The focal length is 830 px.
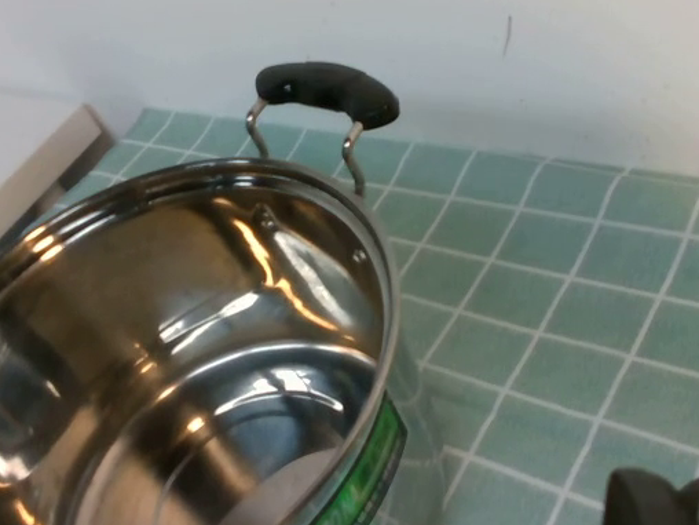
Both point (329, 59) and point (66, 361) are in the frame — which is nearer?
point (66, 361)

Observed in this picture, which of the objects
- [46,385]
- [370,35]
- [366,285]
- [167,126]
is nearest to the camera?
[366,285]

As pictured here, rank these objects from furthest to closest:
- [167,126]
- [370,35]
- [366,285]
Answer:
[167,126]
[370,35]
[366,285]

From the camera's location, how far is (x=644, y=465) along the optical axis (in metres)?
0.376

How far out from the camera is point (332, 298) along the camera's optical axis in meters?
0.416

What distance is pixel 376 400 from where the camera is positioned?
0.946 ft

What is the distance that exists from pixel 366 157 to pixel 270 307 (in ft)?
0.557

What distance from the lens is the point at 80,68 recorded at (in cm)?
70.1

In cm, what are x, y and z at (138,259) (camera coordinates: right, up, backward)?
(-10.9, 0.1, -43.4)

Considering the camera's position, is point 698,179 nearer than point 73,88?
Yes

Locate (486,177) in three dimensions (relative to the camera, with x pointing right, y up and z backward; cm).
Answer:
(8.7, 5.4, -53.1)

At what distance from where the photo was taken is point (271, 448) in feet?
1.434

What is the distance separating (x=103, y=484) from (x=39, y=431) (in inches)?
1.76

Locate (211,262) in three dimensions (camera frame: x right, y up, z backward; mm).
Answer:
(-72, 0, -439)

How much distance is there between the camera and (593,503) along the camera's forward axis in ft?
1.203

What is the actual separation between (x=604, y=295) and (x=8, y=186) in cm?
52.2

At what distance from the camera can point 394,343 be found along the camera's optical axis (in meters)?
0.298

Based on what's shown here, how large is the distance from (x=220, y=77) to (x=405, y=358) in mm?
367

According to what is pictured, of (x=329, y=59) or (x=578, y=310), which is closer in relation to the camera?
(x=578, y=310)

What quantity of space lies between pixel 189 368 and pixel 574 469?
0.215 metres

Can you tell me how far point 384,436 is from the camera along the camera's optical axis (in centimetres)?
30.0

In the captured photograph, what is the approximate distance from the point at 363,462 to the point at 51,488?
0.701 feet

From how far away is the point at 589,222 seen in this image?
18.95 inches
